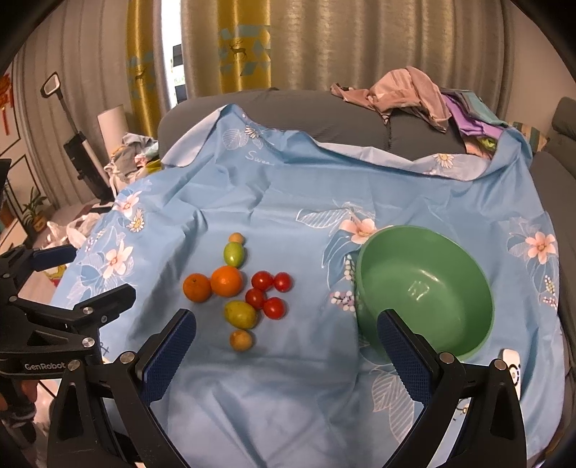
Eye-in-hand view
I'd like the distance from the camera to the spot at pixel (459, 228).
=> 41.5 centimeters
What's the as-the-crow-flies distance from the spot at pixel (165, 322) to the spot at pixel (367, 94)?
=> 80.5 centimeters
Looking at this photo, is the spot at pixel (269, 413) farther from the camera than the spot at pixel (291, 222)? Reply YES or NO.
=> NO
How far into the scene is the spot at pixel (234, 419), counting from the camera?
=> 17.9 centimeters
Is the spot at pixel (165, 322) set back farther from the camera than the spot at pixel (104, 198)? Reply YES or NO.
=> NO
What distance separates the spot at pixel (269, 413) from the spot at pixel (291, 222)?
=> 30.5 centimeters
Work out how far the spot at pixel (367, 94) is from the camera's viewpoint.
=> 56.7 centimeters
